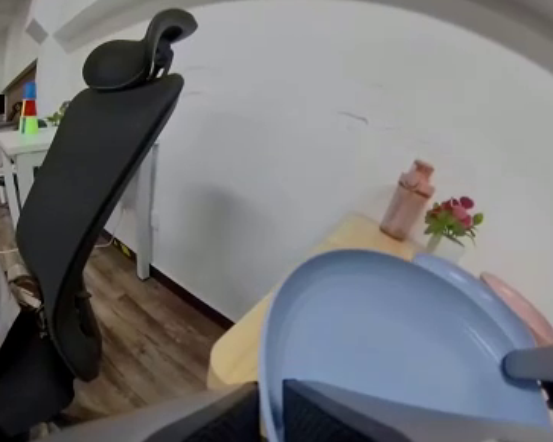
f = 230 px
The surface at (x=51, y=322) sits 23.6cm from the camera.
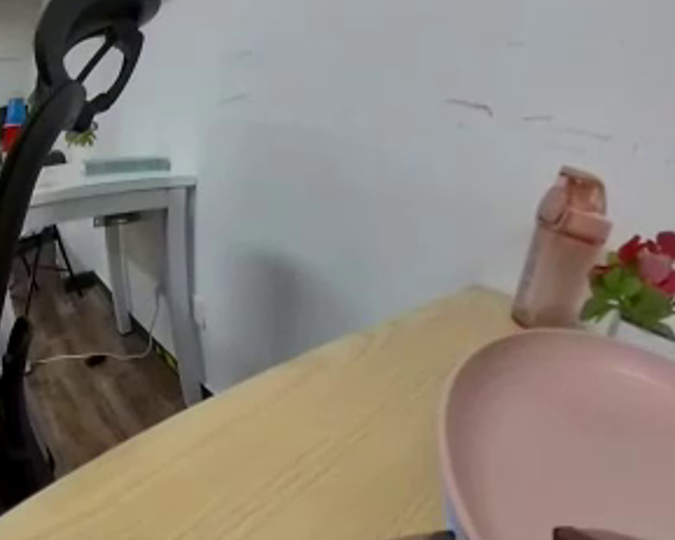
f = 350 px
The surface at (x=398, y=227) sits 58.6cm from the camera.
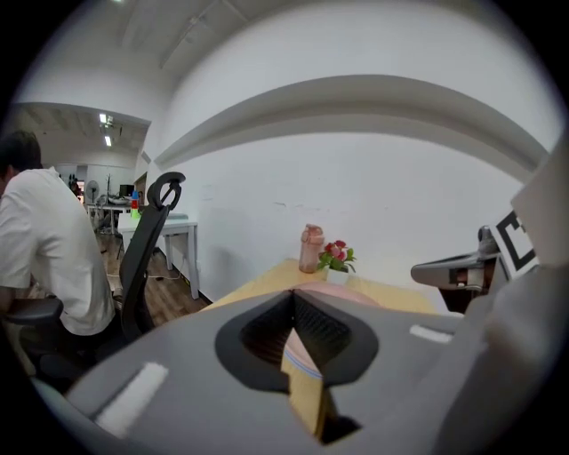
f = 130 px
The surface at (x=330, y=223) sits 52.7cm from the camera.
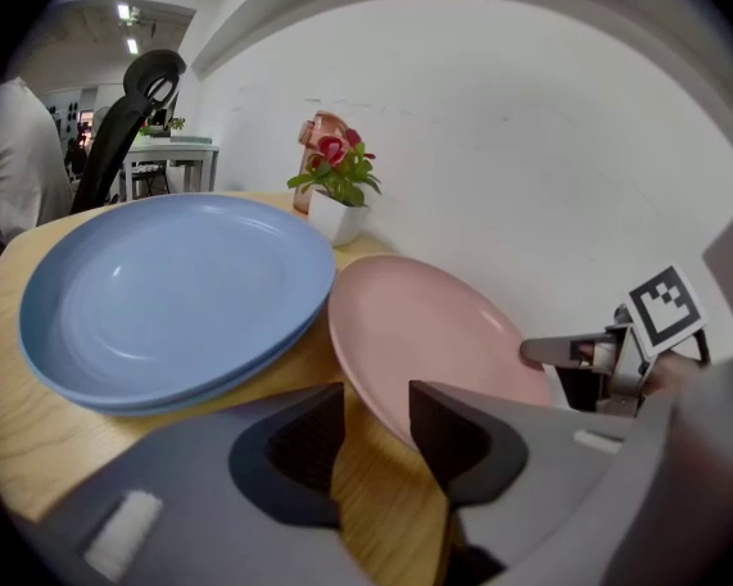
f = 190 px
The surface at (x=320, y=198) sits 24.5cm from the camera.
